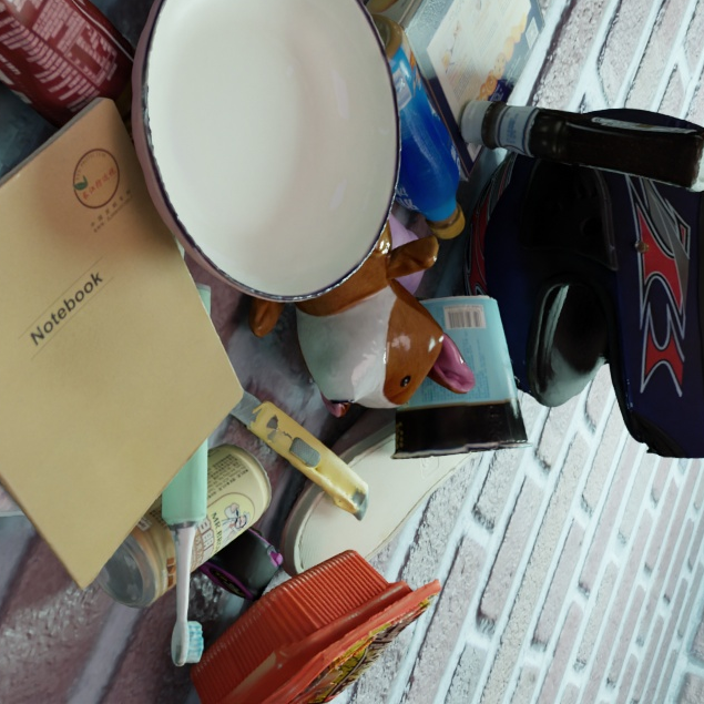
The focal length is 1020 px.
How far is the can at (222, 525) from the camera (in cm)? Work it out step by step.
Endpoints: (112, 599), (259, 462)
Physical size: about 12.7 cm
Apparent size = sqrt((259 - 112)^2 + (599 - 462)^2) = 201 px
Depth = focal length * physical size / apparent size = 1020 * 12.7 / 201 = 64.4 cm
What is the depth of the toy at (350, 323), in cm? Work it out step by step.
Endpoints: (249, 311), (435, 261)
Physical size: about 13.1 cm
Apparent size = sqrt((435 - 249)^2 + (311 - 261)^2) = 193 px
Depth = focal length * physical size / apparent size = 1020 * 13.1 / 193 = 69.2 cm
